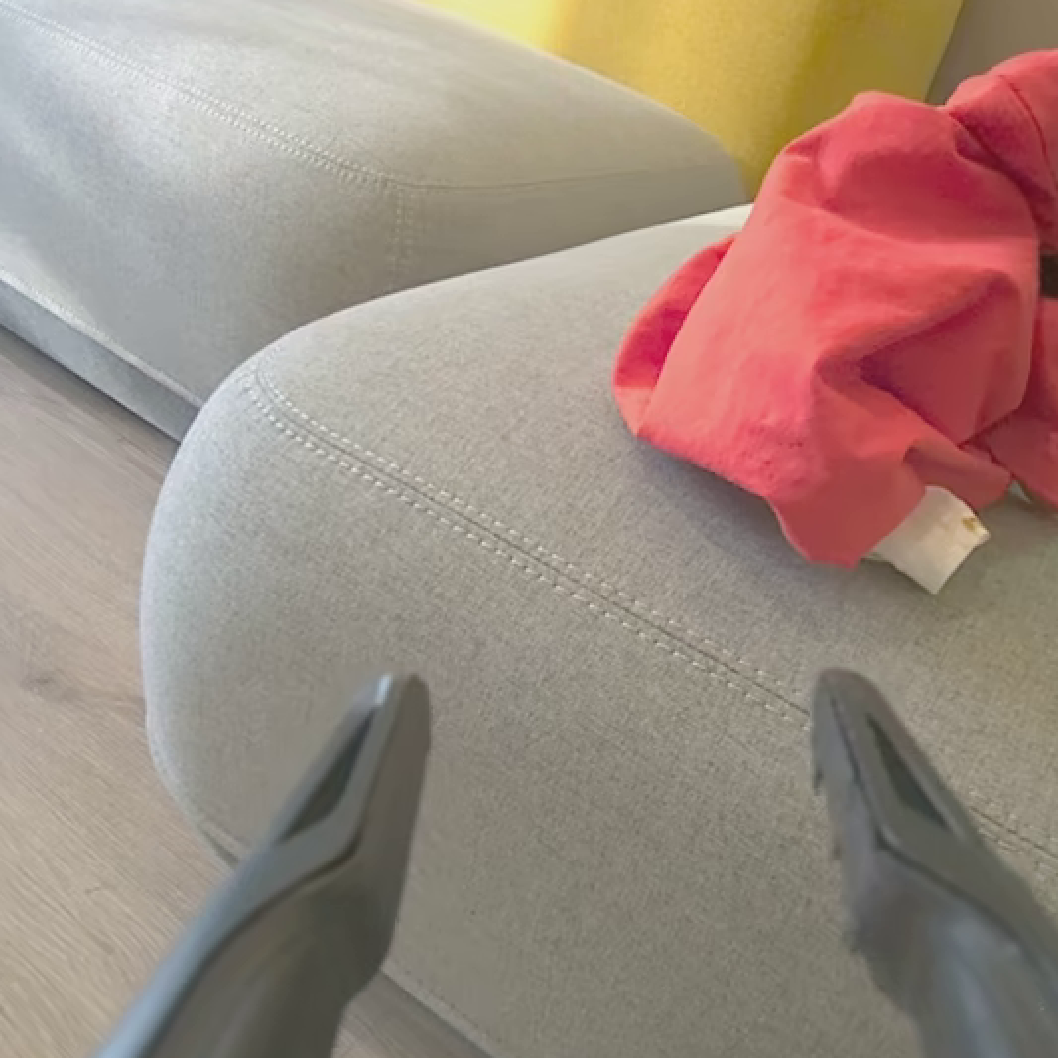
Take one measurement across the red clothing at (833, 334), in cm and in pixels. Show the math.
Real span ~ 14.7 cm
Opposite edges: (616, 386), (1037, 287)
Span in pixels = sqrt((1037 - 616)**2 + (386 - 287)**2) = 432 px
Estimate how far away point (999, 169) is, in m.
0.322
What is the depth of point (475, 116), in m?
0.716
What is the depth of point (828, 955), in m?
0.294
